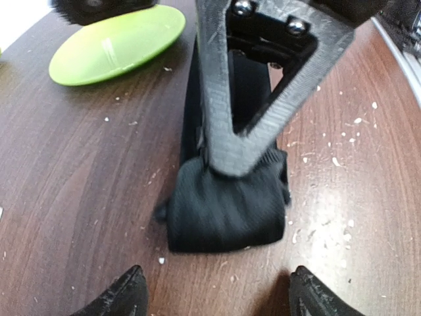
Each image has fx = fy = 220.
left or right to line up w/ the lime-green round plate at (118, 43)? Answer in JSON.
{"estimate": "left"}
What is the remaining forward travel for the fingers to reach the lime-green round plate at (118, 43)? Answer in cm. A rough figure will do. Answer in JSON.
{"estimate_cm": 18}
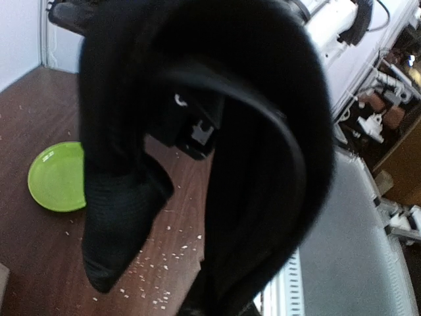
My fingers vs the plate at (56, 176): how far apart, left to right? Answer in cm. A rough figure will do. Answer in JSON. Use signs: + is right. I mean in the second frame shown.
{"right_cm": -29}
